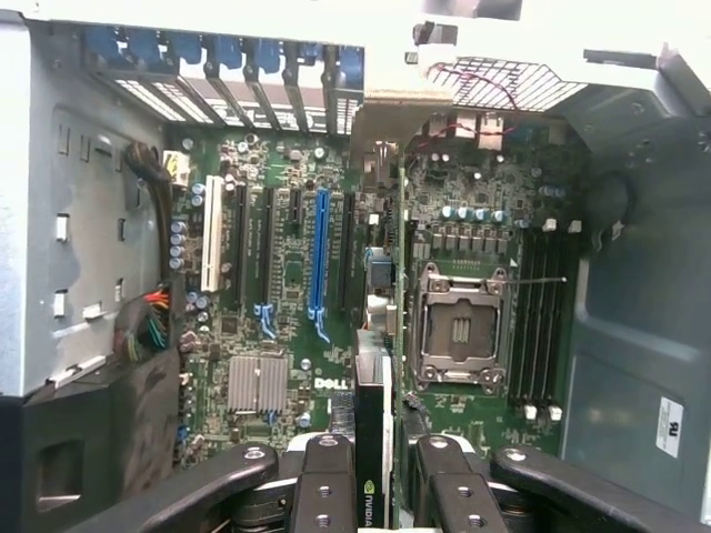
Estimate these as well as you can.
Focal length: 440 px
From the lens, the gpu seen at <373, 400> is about 124 millimeters away.
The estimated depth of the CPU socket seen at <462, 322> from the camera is 348 millimeters.
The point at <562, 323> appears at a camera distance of 352 millimeters.
